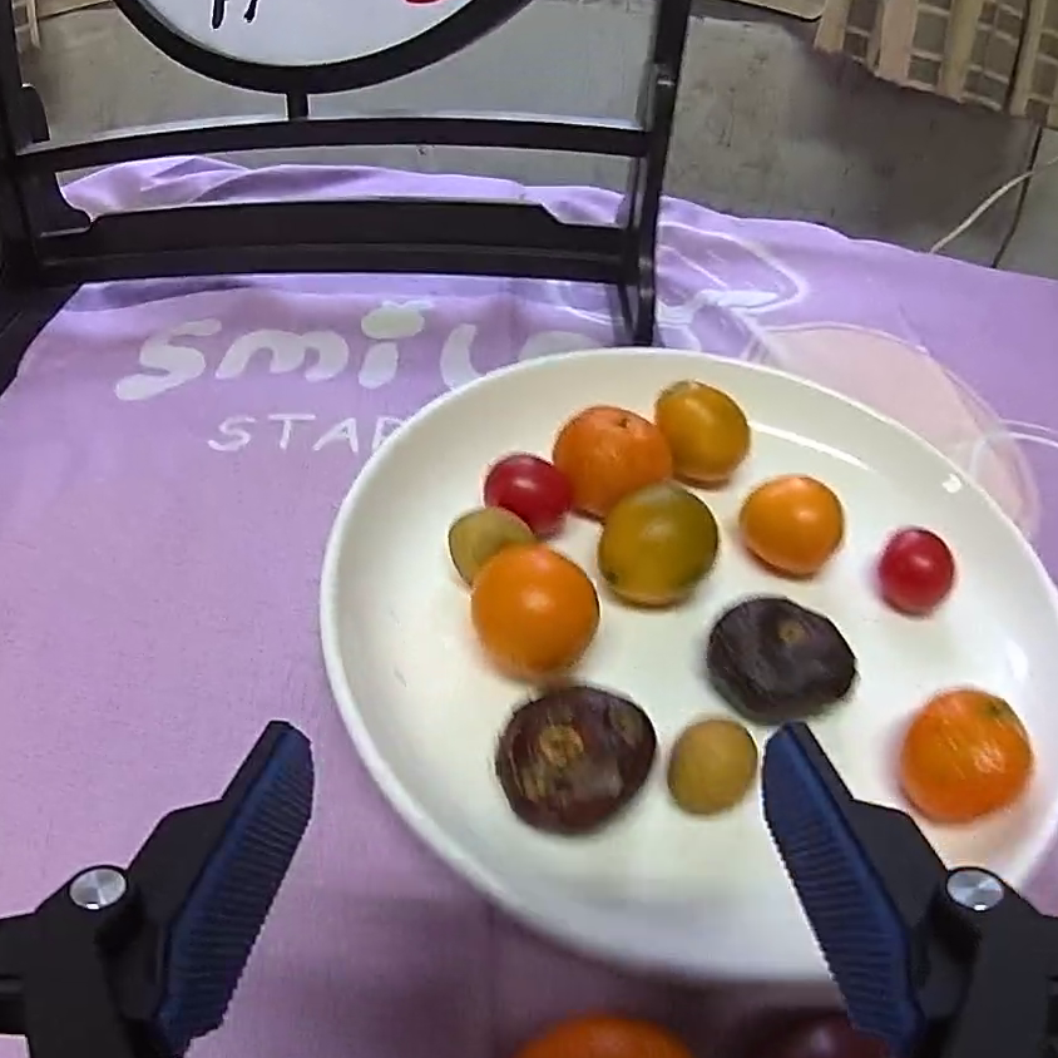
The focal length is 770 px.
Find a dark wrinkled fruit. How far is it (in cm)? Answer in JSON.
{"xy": [576, 757], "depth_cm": 19.2}
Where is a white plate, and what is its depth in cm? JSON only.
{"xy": [924, 469], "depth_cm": 29.2}
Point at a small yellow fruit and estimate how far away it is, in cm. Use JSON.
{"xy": [711, 766], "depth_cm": 19.6}
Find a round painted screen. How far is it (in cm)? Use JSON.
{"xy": [322, 243], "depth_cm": 36.6}
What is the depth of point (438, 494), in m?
0.27
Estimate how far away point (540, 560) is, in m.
0.22
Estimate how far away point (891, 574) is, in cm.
25.7
